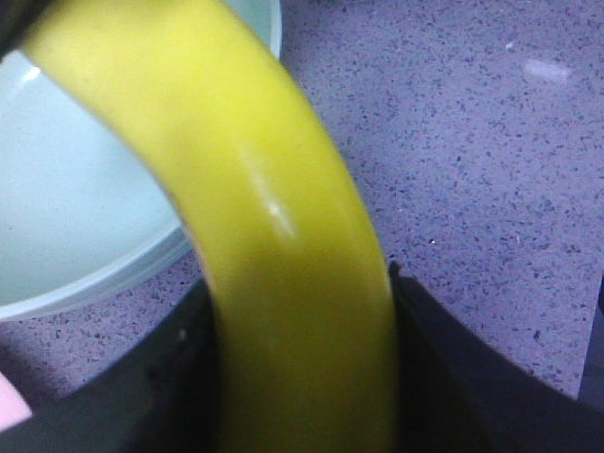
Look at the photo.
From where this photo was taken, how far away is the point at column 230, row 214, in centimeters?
It's roughly 9.1 cm from the lens.
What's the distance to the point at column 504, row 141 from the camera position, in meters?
Approximately 0.268 m.
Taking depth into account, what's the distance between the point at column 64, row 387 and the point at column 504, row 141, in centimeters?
About 23.5 cm apart.
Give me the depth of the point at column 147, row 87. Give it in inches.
Depth: 3.5 in.
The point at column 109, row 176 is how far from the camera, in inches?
It's roughly 10.3 in from the lens.
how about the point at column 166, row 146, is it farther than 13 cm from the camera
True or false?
False
